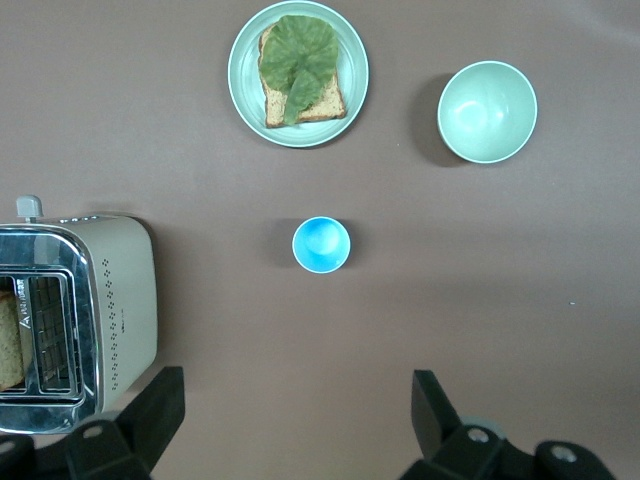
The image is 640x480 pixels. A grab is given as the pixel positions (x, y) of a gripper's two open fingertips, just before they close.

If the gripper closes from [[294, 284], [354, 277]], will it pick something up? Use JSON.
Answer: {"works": false, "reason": "misses"}

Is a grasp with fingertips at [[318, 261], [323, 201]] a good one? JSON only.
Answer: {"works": false, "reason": "finger_hits_object"}

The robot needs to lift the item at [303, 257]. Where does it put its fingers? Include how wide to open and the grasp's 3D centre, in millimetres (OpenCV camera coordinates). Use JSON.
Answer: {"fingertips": [[290, 241], [352, 244]], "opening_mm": 90, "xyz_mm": [-2, -2, 572]}

